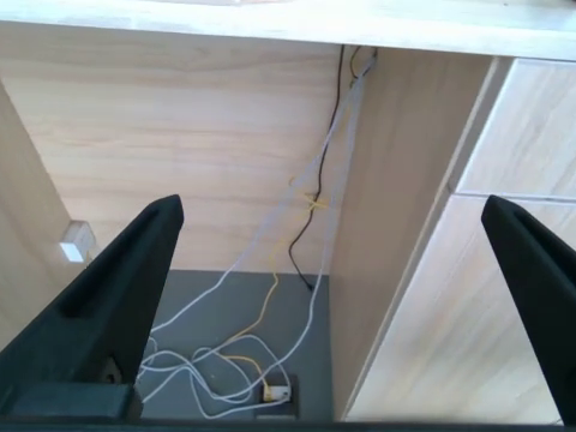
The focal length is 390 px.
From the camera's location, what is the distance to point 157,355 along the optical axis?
109.9cm

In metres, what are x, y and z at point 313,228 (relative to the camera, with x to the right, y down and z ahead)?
(0.071, 0.039, 1.123)

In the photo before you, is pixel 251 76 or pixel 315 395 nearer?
pixel 251 76

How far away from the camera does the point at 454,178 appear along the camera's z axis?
0.38 metres

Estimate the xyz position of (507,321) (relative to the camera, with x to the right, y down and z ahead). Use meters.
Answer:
(0.293, 0.141, 0.537)

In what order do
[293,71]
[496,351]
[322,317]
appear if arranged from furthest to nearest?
1. [322,317]
2. [293,71]
3. [496,351]

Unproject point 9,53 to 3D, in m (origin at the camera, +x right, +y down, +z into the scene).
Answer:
(-0.538, -0.314, 0.838)

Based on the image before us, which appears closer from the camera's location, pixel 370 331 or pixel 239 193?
pixel 370 331

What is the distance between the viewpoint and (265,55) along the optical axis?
80.5cm

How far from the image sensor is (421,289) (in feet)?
1.63

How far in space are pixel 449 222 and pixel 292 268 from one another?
34.29 inches

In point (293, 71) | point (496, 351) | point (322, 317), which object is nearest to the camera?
point (496, 351)

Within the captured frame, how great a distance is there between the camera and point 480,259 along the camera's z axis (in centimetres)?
45.0

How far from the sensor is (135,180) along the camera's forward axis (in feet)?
3.44

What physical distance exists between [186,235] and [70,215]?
0.30 m

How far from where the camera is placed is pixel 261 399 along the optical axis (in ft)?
3.38

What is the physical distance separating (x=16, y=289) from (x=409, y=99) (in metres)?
0.93

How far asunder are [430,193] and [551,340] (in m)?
0.34

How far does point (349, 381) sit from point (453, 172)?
0.56 m

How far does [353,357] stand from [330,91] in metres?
0.53

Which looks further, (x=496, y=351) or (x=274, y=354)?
(x=274, y=354)

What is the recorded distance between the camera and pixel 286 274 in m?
1.26

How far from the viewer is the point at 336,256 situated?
108.4 centimetres
